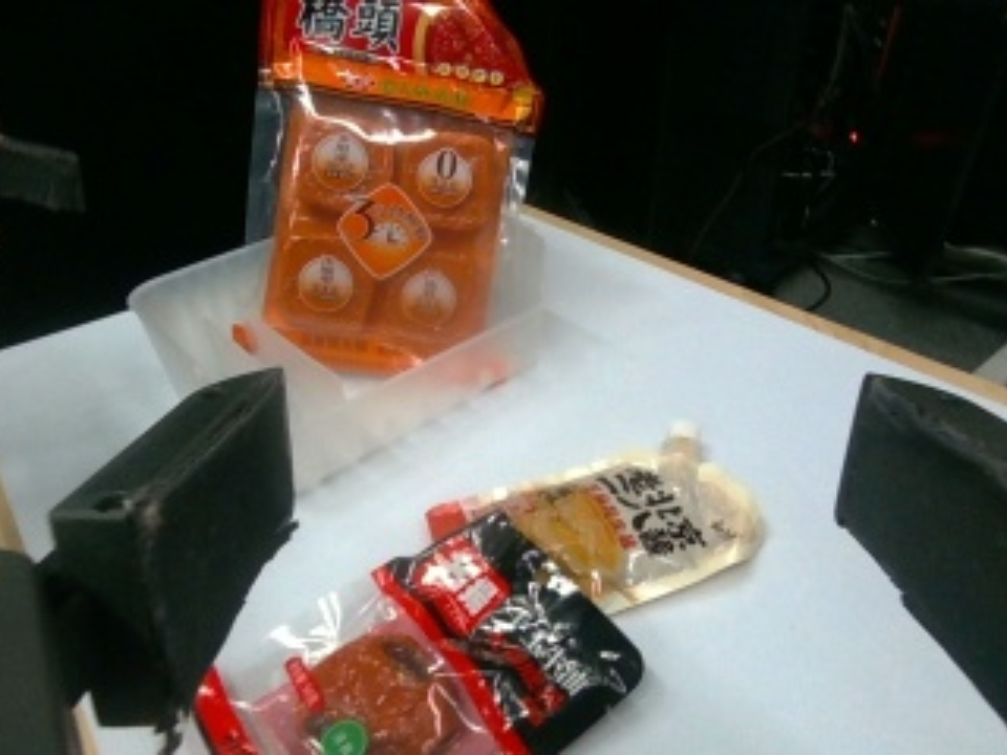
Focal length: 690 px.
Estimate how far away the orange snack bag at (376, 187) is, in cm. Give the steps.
True size ≈ 16.0 cm
Endpoints: (278, 187), (520, 187)
Apparent size = 520 − 278 = 242 px
Distance from the camera = focal length × true size ÷ apparent size = 690 × 16.0 ÷ 242 = 45.6 cm
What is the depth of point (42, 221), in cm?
111.6
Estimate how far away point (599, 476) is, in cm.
37.4
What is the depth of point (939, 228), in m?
1.497
